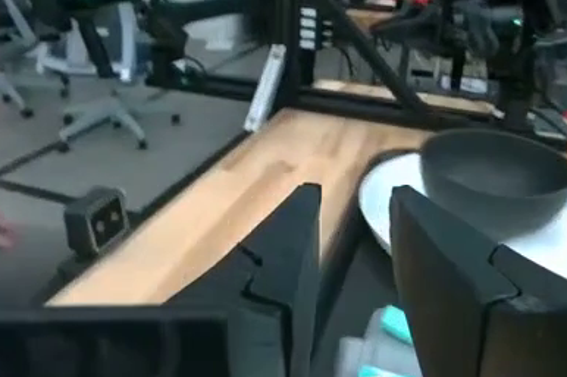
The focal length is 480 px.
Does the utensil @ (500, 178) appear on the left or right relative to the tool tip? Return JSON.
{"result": "right"}

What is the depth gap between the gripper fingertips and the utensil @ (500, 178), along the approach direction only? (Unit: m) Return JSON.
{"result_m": 0.362}

